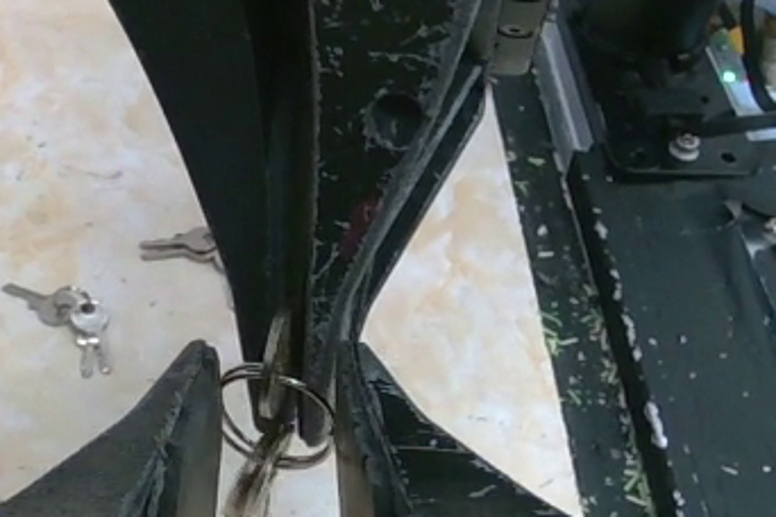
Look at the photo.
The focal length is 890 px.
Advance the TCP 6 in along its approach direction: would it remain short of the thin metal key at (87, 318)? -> no
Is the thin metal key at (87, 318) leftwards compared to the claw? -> yes
